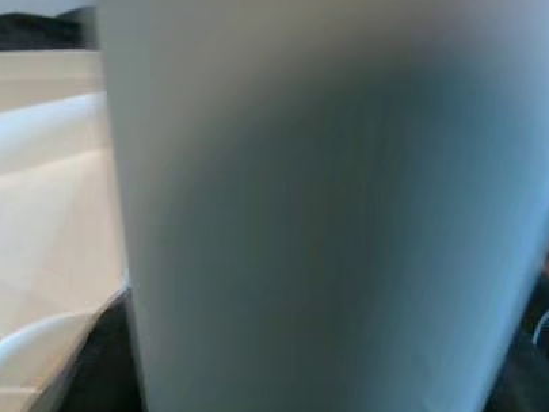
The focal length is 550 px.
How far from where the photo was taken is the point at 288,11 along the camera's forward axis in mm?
47

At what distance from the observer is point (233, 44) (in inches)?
1.91

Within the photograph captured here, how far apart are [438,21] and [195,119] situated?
0.074 feet

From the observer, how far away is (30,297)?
0.174 metres

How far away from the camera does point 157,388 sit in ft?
0.186

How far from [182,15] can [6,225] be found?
19.2 cm

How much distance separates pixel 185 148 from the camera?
0.053m

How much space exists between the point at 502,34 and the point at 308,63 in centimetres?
1.6

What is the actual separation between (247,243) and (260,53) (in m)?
0.018

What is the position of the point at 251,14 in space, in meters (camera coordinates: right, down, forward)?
(-0.002, -0.016, 0.048)

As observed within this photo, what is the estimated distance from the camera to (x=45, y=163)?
247 millimetres

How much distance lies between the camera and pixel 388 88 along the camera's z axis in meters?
0.048

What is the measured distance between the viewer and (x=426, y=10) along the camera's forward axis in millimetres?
47

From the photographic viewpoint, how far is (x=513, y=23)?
4.8 cm

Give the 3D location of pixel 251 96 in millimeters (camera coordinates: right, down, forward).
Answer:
(-2, -10, 49)

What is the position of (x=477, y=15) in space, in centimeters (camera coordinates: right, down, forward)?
(1.7, -1.6, 4.7)
